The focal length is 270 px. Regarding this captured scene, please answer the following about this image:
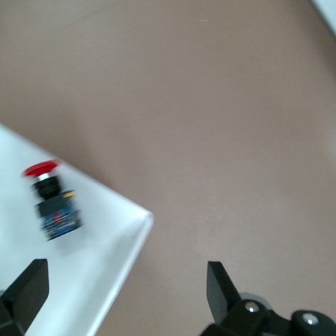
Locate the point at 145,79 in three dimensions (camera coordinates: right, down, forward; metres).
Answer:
(-0.039, -0.155, 0.472)

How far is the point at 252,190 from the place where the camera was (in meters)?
0.463

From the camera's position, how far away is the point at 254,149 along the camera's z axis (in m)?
0.472

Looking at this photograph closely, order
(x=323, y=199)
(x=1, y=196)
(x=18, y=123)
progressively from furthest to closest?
1. (x=323, y=199)
2. (x=18, y=123)
3. (x=1, y=196)

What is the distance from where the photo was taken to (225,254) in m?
0.447

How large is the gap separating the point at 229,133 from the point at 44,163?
30.9cm

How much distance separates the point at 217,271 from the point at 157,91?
38.6 cm

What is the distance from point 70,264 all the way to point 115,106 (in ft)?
0.884

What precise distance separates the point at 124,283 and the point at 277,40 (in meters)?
0.500

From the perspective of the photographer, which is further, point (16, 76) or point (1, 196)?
point (16, 76)

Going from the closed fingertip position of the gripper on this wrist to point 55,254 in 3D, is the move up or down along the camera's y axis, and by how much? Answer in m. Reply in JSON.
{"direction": "down", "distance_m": 0.038}

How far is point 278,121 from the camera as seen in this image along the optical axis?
18.99 inches

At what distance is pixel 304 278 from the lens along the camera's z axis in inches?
17.81

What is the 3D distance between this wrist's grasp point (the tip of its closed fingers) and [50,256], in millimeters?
180

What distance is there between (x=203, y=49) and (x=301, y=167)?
0.876 feet

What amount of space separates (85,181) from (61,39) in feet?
1.003

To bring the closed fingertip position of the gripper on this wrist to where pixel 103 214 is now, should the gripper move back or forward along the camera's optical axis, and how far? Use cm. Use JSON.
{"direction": "forward", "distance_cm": 14.9}

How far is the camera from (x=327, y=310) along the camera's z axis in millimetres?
449

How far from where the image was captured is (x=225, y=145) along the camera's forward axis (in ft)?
1.539

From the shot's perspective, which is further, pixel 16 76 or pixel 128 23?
pixel 128 23

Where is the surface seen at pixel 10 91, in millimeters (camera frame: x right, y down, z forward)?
(-272, -132, 448)

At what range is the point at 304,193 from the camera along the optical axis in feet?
1.542

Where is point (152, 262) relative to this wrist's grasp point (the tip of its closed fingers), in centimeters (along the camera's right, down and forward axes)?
(-0.3, 9.3, 27.3)

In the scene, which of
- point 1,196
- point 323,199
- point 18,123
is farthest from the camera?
point 323,199

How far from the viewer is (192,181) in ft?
1.499

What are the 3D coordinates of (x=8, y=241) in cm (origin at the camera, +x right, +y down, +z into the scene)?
(-18.2, 8.5, 29.5)

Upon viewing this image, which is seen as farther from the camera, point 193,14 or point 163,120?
point 193,14
